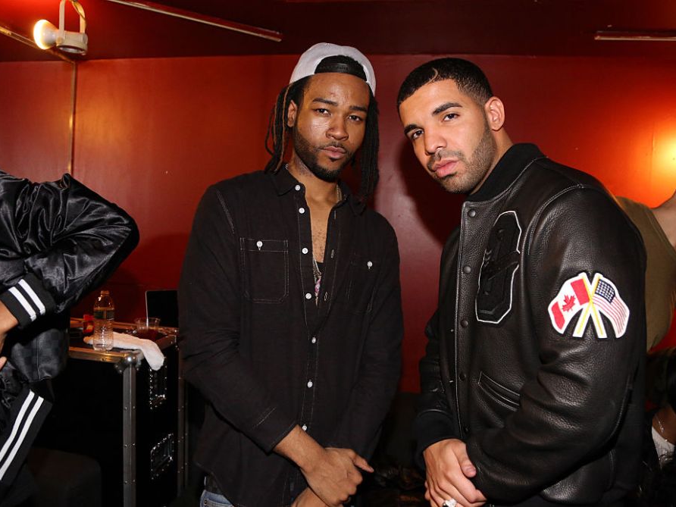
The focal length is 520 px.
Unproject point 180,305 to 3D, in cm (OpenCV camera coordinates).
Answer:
(-51, 17, 170)

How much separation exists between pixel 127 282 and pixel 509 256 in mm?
4151

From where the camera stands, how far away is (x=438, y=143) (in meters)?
1.47

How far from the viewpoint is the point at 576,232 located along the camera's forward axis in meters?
1.12

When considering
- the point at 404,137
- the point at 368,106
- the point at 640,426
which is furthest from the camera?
the point at 404,137

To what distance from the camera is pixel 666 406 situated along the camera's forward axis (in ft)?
9.81

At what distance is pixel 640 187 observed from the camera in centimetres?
392

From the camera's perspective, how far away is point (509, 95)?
13.0ft

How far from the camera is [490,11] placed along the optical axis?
315 centimetres

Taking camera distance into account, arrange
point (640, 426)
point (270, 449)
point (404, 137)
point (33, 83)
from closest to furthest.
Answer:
point (640, 426) → point (270, 449) → point (404, 137) → point (33, 83)

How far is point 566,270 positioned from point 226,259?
1.02 metres

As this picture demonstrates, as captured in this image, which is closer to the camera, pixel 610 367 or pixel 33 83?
pixel 610 367

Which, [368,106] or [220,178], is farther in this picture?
[220,178]

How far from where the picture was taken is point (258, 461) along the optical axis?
1.68m

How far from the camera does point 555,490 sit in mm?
1208

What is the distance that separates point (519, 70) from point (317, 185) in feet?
8.95

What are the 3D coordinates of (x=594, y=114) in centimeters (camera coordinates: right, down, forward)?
(194, -105, 390)

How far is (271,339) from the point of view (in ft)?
5.63

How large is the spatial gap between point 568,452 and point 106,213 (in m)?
1.44

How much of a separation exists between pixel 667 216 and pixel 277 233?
1605 mm

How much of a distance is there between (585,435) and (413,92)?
1008 millimetres

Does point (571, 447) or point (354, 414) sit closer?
point (571, 447)

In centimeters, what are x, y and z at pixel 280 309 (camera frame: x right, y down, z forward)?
(-19, 19, 173)
